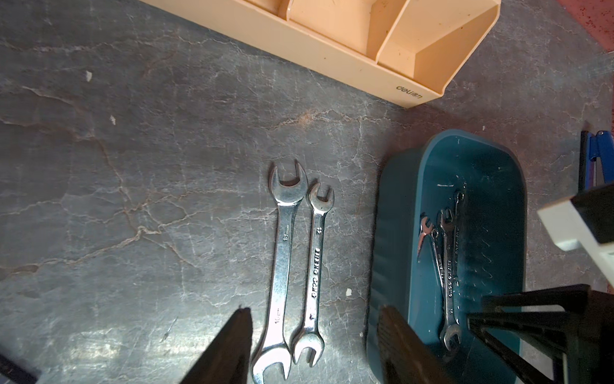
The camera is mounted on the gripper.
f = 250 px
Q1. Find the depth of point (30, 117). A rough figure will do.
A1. 15 centimeters

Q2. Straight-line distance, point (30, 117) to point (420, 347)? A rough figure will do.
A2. 23 centimeters

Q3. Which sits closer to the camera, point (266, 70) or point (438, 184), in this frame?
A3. point (266, 70)

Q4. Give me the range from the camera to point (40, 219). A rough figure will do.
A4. 16 centimeters

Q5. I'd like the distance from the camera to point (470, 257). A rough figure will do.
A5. 30 centimeters

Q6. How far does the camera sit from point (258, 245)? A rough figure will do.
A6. 21 centimeters

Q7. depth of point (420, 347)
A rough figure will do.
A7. 7 centimeters

